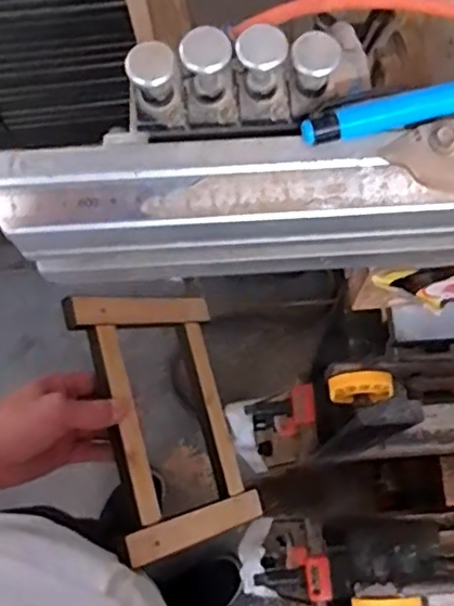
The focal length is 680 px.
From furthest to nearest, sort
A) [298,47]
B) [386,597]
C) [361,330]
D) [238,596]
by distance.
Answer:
[238,596] > [361,330] > [386,597] > [298,47]

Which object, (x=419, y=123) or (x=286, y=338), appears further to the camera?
(x=286, y=338)

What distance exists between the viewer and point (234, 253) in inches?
12.73

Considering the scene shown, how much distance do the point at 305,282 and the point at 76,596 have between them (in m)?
1.177

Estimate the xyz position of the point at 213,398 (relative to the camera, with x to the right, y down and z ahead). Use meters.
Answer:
(-0.013, 0.098, 0.705)

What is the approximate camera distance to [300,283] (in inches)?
61.48

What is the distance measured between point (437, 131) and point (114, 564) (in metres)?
0.414

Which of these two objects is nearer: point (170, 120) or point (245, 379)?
point (170, 120)

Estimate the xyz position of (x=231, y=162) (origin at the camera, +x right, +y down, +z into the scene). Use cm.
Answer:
(0.2, -5.7, 27.5)

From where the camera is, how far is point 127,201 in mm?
279

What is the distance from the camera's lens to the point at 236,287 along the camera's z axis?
1.582 metres

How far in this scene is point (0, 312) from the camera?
1704 millimetres

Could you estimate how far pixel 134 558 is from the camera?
57.7cm

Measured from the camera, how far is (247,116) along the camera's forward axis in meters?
0.275

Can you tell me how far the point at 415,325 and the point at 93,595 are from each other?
0.296 m

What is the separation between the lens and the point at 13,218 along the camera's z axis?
28.2 cm

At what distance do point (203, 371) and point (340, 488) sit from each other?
0.805 meters

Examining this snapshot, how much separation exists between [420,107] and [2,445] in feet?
1.377

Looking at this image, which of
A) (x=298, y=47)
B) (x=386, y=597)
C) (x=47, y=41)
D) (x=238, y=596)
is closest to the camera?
(x=298, y=47)

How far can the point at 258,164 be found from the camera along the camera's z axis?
0.274m

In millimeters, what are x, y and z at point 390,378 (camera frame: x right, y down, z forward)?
(126, 58, 519)

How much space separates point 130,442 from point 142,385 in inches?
35.23

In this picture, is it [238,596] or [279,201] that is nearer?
[279,201]
